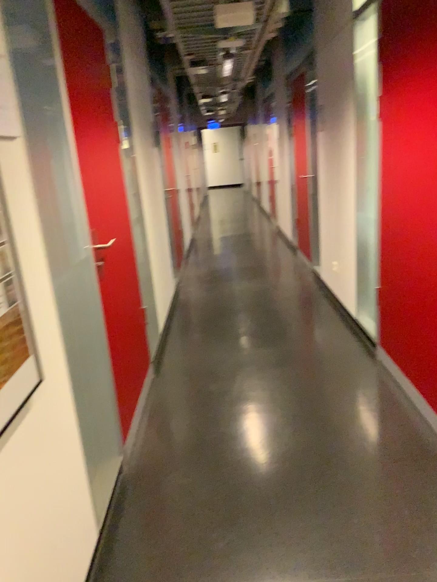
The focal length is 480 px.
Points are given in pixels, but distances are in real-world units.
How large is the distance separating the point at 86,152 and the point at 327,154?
9.04 feet

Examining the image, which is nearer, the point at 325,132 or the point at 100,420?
the point at 100,420

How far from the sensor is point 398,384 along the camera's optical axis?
2.77 meters

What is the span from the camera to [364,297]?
3.52 metres

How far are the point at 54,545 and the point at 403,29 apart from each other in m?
2.61

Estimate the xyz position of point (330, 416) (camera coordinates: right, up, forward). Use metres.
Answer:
(0.60, -0.70, 2.56)

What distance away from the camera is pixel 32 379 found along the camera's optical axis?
1.22 metres

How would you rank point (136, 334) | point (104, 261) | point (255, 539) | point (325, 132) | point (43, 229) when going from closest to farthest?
point (43, 229) → point (255, 539) → point (104, 261) → point (136, 334) → point (325, 132)

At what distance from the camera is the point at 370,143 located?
3096 mm

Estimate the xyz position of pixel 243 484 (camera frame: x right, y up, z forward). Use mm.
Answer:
(113, -866, 2094)

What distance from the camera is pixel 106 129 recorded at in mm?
2363

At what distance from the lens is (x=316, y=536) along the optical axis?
5.84ft

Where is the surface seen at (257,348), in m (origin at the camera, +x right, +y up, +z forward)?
(0.29, -0.46, 3.51)

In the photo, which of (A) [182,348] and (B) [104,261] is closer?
(B) [104,261]

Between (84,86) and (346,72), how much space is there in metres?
2.25

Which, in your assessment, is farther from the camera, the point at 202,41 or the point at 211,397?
the point at 202,41

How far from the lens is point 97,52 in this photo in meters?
2.27

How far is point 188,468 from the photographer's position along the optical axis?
2227 mm

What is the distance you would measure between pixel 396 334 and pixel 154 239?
1986 mm

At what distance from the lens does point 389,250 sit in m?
2.89

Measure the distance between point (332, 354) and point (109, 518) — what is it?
1.90 m

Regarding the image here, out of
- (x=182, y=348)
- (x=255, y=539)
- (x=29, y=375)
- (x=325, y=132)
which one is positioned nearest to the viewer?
(x=29, y=375)

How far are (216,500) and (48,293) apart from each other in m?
1.17
